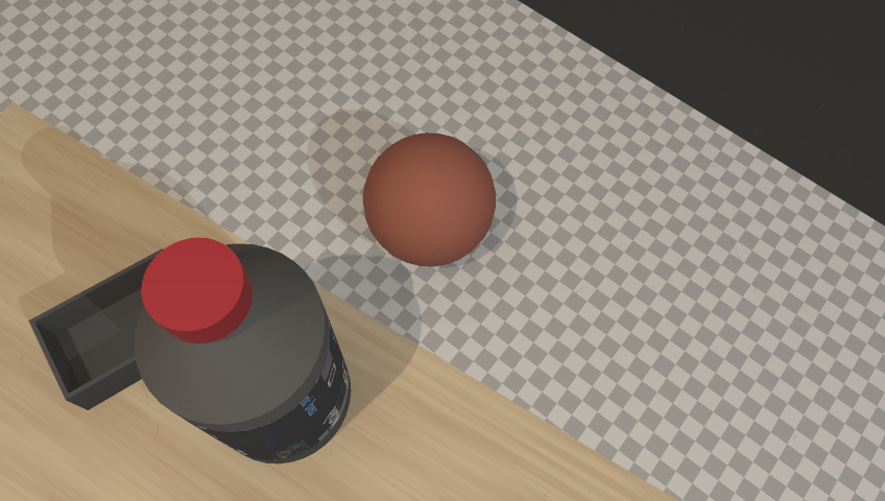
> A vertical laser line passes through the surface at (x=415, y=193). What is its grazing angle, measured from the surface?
66°
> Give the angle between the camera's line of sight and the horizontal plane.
66°
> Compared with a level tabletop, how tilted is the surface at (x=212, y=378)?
56°
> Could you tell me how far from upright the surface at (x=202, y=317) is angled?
90°
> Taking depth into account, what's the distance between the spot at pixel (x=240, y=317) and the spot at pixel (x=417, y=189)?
128 millimeters
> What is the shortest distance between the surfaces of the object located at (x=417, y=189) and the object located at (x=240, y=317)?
48 millimeters
